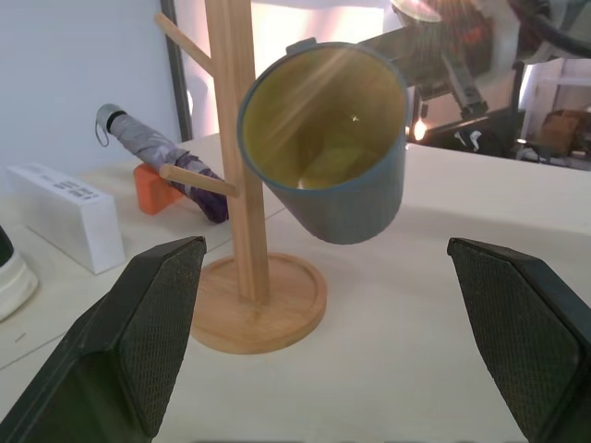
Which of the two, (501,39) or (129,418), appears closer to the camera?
(129,418)

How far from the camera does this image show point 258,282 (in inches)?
11.89

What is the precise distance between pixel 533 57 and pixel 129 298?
27.9 centimetres

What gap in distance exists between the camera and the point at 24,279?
12.85 inches

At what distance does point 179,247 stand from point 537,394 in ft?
0.257

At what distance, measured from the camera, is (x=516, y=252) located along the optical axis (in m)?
0.084

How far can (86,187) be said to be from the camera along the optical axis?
394 mm

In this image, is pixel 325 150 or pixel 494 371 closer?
pixel 494 371

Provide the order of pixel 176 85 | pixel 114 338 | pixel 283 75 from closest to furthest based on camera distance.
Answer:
pixel 114 338
pixel 283 75
pixel 176 85

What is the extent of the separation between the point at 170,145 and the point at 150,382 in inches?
18.05

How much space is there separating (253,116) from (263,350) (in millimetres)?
172

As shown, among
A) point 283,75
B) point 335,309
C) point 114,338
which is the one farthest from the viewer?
point 335,309

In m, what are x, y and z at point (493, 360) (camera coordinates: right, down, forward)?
(0.043, 0.030, 0.078)

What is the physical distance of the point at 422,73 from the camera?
0.787ft

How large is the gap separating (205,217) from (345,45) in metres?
0.328

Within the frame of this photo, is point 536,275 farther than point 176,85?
No

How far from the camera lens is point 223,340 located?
0.918ft

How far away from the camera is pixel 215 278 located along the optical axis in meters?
0.341

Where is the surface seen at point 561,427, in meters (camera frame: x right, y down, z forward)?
(0.045, 0.035, 0.060)

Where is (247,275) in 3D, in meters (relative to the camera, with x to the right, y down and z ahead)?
(-0.039, 0.043, 0.298)

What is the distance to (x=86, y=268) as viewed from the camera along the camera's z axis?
377 millimetres

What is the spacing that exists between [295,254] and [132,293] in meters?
0.325

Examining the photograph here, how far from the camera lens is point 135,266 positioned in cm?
7.4
